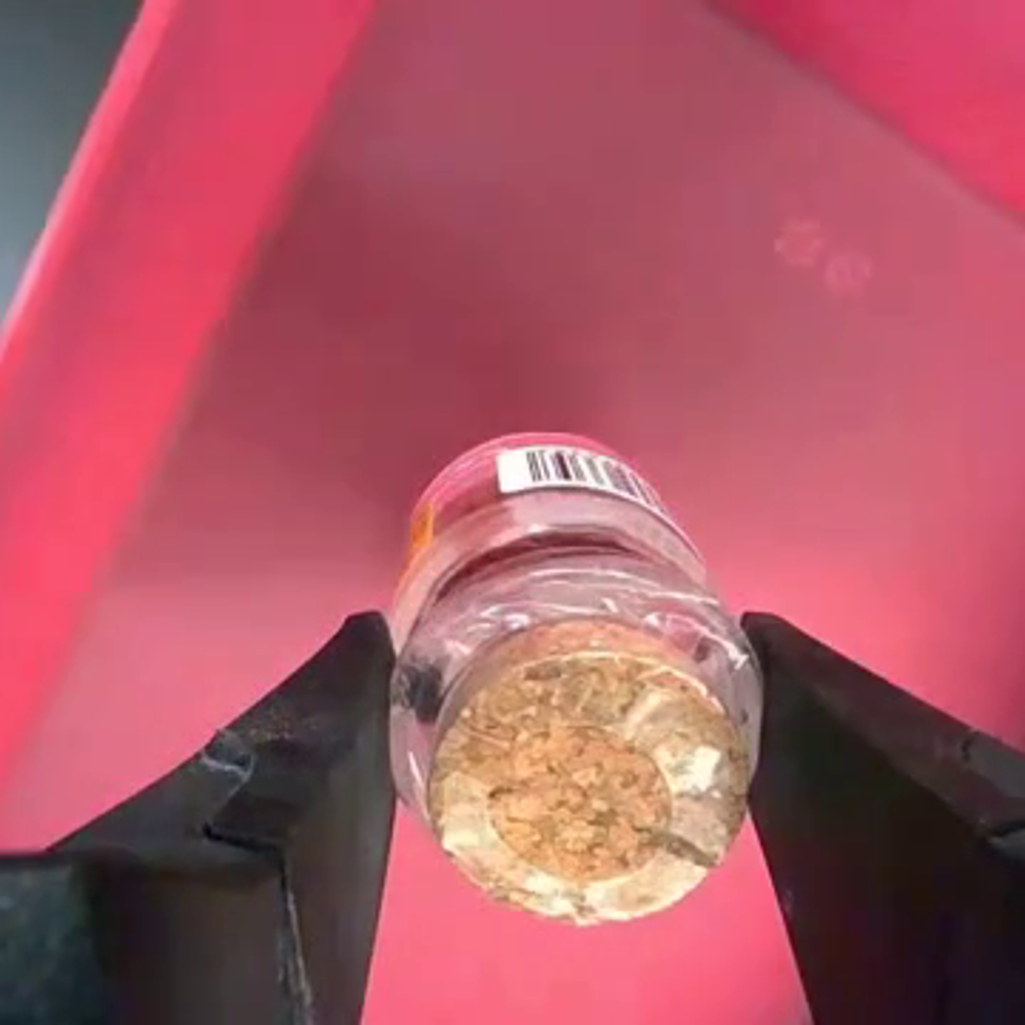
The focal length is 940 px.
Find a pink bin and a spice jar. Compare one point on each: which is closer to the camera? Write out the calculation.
Pink bin: at (941, 266), depth ≈ 15.2 cm
Spice jar: at (573, 679), depth ≈ 8.5 cm
Comparison: 8.5 < 15.2
Closer to the camera: spice jar
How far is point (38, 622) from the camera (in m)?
0.146
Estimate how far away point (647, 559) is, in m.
0.105
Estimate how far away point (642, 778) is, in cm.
8.8
